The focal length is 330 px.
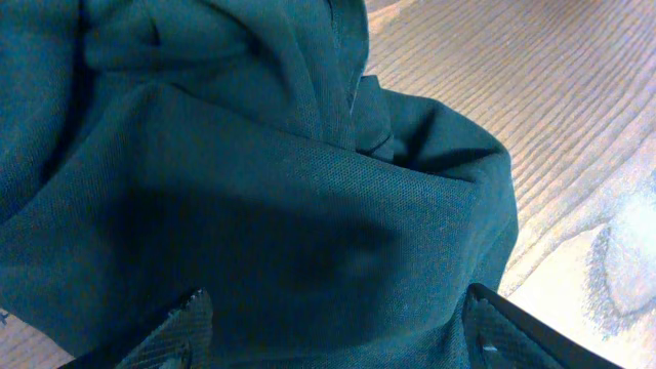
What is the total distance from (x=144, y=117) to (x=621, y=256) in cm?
26.4

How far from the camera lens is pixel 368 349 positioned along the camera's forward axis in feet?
0.451

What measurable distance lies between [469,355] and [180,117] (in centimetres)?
13.0

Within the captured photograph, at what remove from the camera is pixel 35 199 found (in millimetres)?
116

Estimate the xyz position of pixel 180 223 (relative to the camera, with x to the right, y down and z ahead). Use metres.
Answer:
(-0.058, 0.015, 0.128)

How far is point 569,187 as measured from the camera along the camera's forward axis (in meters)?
0.203

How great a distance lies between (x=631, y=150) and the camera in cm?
21.7

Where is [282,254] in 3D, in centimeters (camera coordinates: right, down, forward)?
(-1.7, 2.5, 12.0)

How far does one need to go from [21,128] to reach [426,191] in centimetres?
15.2

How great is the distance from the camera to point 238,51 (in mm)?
144

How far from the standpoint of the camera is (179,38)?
149 millimetres

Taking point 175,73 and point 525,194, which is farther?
point 525,194

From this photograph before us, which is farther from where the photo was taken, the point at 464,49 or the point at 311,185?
the point at 464,49

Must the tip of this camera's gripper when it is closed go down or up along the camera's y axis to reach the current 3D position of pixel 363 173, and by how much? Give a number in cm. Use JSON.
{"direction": "up", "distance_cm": 3.8}

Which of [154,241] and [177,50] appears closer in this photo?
[154,241]

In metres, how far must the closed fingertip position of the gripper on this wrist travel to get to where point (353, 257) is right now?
0.027

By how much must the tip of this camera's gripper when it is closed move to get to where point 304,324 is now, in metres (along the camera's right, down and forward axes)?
(-0.008, 0.017, 0.026)

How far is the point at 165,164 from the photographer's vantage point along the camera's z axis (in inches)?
5.15

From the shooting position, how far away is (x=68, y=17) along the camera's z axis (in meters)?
0.143

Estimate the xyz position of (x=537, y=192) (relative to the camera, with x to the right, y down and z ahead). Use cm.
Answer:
(12.5, 0.4, 19.9)

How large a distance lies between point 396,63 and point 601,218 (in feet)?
0.517

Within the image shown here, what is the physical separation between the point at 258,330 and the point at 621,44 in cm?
31.2

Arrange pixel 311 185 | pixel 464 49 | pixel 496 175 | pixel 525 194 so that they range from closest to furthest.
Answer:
1. pixel 311 185
2. pixel 496 175
3. pixel 525 194
4. pixel 464 49

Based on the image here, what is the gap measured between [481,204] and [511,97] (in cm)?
12.6

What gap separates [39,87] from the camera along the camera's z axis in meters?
0.130

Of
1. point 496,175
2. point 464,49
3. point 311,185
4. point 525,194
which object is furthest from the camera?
point 464,49

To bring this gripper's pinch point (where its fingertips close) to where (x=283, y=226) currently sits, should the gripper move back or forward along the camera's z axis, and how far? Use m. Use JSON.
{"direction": "forward", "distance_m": 0.024}
